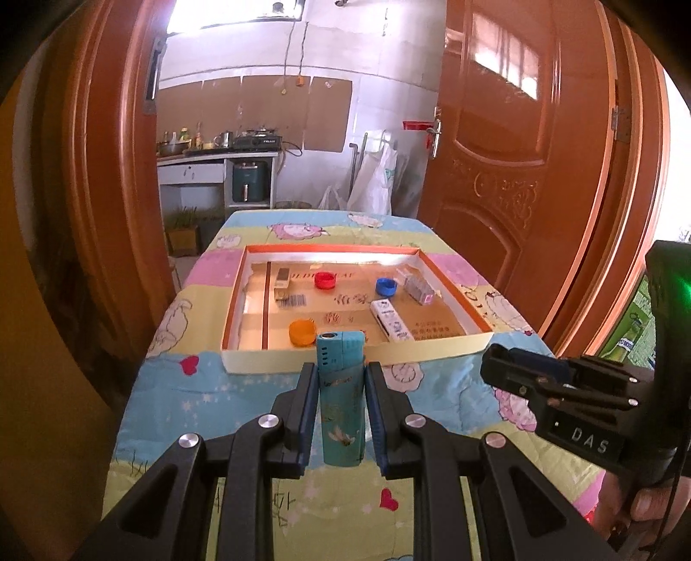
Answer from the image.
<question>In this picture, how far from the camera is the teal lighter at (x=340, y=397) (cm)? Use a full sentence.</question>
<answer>The teal lighter at (x=340, y=397) lies at roughly 11.4 cm from the camera.</answer>
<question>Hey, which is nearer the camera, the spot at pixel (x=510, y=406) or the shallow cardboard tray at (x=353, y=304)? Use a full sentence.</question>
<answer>Comparing the spot at pixel (x=510, y=406) with the shallow cardboard tray at (x=353, y=304), the nearer to the camera is the spot at pixel (x=510, y=406).</answer>
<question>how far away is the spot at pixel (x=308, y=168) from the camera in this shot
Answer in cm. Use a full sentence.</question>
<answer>The camera is separated from the spot at pixel (x=308, y=168) by 196.9 cm.</answer>
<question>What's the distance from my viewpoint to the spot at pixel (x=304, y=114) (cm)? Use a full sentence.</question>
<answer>Measured from the camera, the spot at pixel (x=304, y=114) is 173.2 cm away.</answer>
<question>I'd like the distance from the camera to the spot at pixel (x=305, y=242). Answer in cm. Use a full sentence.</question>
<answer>The estimated depth of the spot at pixel (x=305, y=242) from the camera is 50.9 cm.</answer>
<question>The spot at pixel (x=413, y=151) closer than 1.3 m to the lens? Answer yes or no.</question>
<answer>No.</answer>
